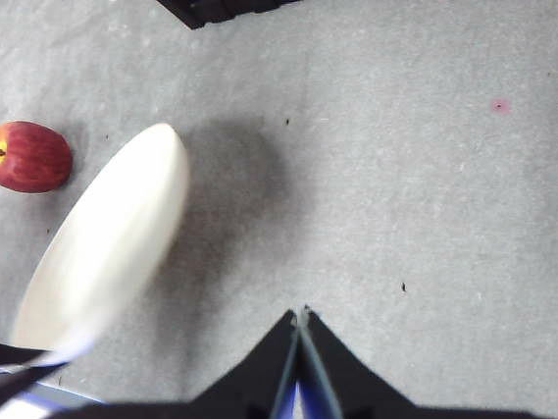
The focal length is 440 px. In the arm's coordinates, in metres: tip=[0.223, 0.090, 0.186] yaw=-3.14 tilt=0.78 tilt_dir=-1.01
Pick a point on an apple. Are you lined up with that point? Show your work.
Apple: pixel (29, 161)
Going straight down, the gripper lands at: (428, 340)
Gap right in the picture ≈ -0.362 m
Gap up in the picture ≈ 0.169 m
Picture right, in the arm's axes = (cos(yaw), sin(yaw)) = (cos(-3.14), sin(-3.14)) = (-1.000, -0.002)
Picture up, in the arm's axes = (-sin(yaw), cos(yaw)) = (0.002, -1.000)
Move = gap right × picture right + gap up × picture up = -0.362 × (-1.000, -0.002) + 0.169 × (0.002, -1.000) = (0.362, -0.168) m
Goal = tip + move = (0.223, 0.090) + (0.362, -0.168) = (0.585, -0.078) m
Length of the move = √(0.362² + (-0.168)²) = 0.399 m
Lined up (within 0.02 m)? 0.399 ≥ 0.02, so no
